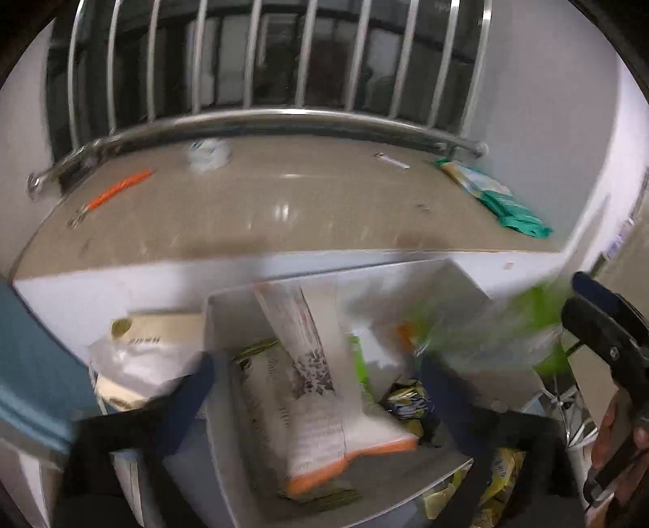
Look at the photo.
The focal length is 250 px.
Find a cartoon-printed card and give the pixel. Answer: not visible
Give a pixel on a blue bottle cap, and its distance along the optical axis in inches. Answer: blue bottle cap not visible
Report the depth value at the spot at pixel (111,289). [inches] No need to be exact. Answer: about 9 inches
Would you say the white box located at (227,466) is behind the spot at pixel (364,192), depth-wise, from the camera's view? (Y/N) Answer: N
